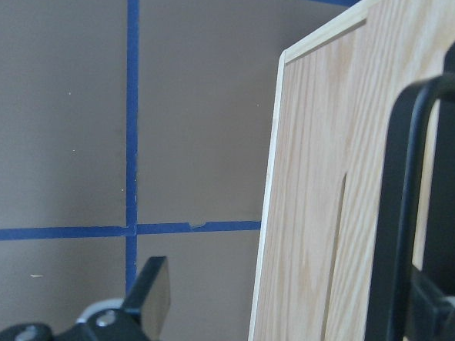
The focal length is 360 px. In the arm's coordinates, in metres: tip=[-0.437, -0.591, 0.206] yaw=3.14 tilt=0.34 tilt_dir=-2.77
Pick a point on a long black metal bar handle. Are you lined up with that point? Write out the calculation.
Long black metal bar handle: pixel (399, 226)
Spot straight below the gripper: (200, 203)
Offset right in the image ≈ 0.028 m
Offset up in the image ≈ 0.025 m (measured parallel to the ground, though from here the point appears below the landing spot)
Image right, in the arm's axes = (cos(yaw), sin(yaw)) = (cos(3.14), sin(3.14)) = (-1.000, 0.002)
Image up, in the arm's axes = (-sin(yaw), cos(yaw)) = (-0.002, -1.000)
Move = offset right × image right + offset up × image up = 0.028 × (-1.000, 0.002) + 0.025 × (-0.002, -1.000) = (-0.028, -0.025) m
Target = tip + move = (-0.437, -0.591) + (-0.028, -0.025) = (-0.465, -0.616) m
Distance to move = √((-0.028)² + (-0.025)²) = 0.038 m
Lined up (within 0.02 m)? 0.038 ≥ 0.02, so no
